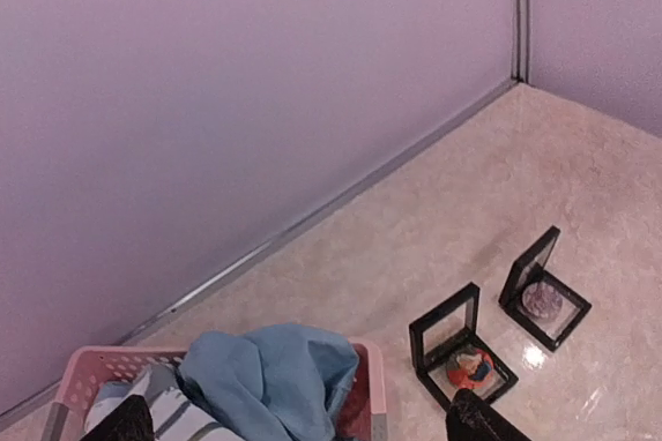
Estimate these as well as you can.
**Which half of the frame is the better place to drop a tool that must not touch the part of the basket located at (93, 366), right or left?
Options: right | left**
right

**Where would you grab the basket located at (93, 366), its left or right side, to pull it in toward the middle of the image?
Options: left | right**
right

